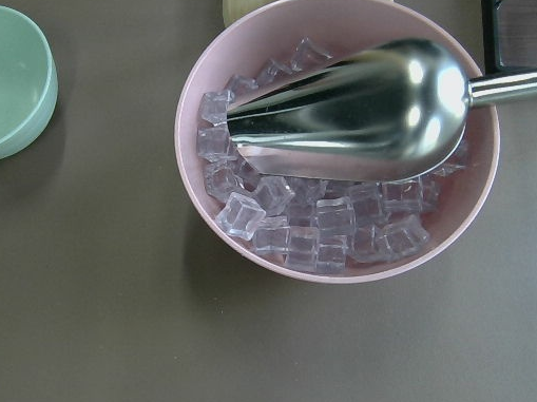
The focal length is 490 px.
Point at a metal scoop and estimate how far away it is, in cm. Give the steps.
Position in the image: (382, 115)
Endpoints: (372, 48), (425, 171)
Size in pixels = sqrt((425 - 372)**2 + (171 - 48)**2) = 134 px
Physical size ~ 8.2 cm
Depth = focal length * physical size / size in pixels = 490 * 8.2 / 134 = 30.0 cm
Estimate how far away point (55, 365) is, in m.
0.374
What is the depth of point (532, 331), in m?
0.352
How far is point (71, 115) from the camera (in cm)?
42.7
